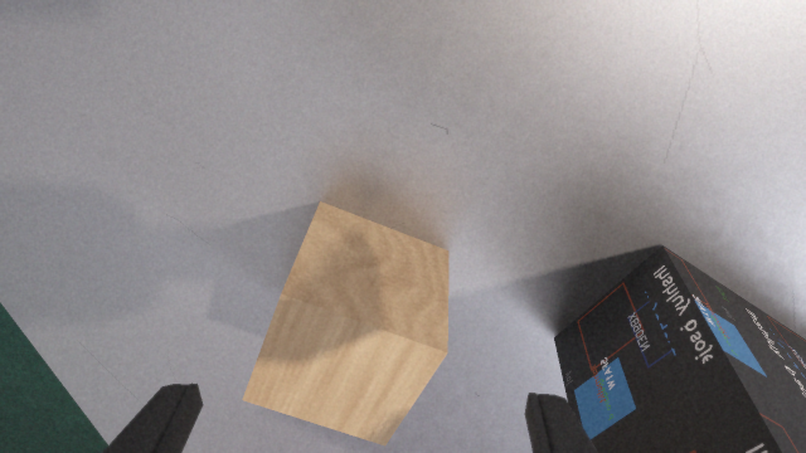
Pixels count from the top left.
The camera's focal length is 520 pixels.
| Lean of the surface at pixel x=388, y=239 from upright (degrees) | 0 deg |
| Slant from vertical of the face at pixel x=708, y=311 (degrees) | 0 deg |
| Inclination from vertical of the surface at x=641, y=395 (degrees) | 0 deg |
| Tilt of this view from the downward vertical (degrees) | 33 deg |
